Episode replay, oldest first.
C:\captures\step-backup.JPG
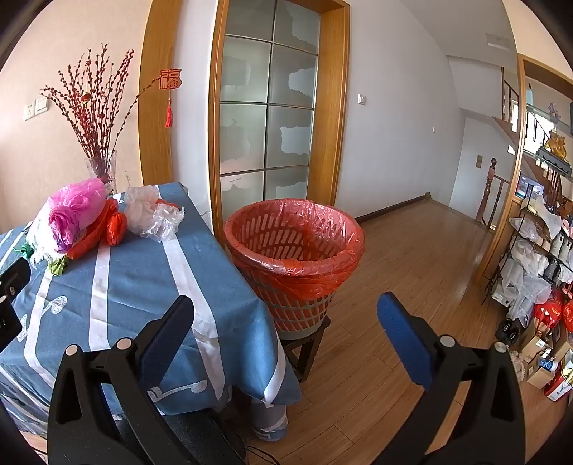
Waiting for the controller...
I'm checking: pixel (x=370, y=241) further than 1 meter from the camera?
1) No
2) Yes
2
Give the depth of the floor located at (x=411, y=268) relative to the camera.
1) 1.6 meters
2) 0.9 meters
1
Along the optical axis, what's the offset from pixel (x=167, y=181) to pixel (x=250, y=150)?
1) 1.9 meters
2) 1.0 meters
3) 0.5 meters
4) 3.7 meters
3
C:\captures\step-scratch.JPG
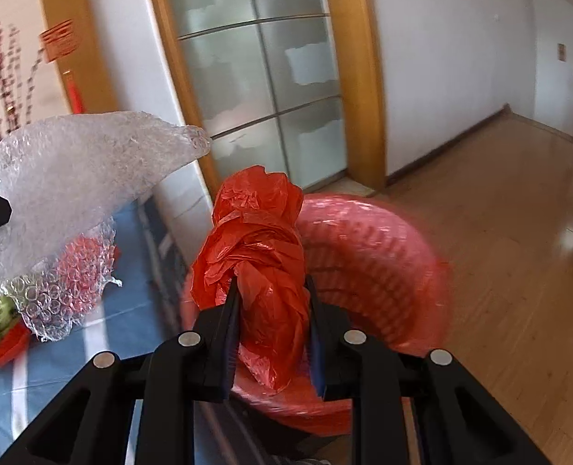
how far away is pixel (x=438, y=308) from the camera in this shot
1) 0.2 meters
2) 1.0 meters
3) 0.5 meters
1
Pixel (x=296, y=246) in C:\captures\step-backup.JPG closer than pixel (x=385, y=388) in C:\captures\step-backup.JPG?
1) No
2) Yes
2
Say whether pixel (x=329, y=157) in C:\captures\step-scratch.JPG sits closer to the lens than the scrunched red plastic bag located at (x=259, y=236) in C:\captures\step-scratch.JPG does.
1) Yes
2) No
2
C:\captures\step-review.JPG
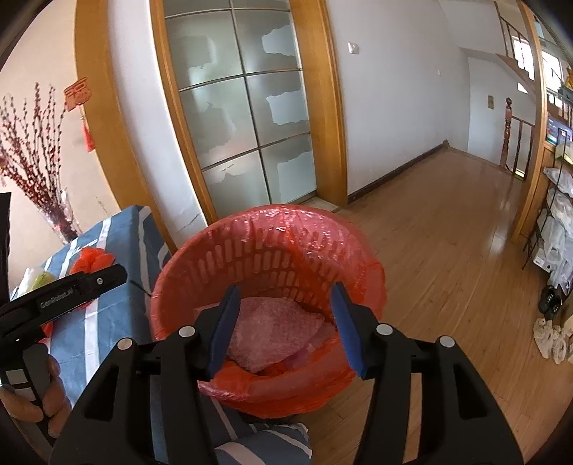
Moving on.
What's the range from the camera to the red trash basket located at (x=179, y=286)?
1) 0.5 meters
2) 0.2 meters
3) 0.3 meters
3
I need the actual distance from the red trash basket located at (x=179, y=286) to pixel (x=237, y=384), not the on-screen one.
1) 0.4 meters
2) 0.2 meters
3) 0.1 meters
2
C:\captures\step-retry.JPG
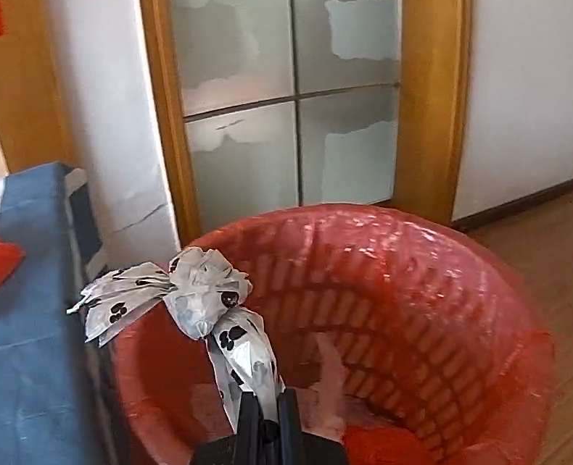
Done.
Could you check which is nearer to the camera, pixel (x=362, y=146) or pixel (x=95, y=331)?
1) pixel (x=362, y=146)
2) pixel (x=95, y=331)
2
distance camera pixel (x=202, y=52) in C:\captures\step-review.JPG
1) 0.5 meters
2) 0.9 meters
2
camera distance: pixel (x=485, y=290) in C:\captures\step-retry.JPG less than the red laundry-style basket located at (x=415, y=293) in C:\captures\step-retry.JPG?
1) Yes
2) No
1
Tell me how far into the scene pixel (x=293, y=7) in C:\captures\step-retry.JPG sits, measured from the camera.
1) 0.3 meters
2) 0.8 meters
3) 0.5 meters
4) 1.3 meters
4
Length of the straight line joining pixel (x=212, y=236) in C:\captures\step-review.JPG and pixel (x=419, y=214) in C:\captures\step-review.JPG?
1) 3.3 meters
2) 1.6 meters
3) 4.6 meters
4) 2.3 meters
2
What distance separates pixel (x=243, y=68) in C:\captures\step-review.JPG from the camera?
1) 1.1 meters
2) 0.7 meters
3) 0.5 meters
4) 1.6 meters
1
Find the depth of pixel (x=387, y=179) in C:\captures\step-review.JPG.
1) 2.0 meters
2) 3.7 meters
1
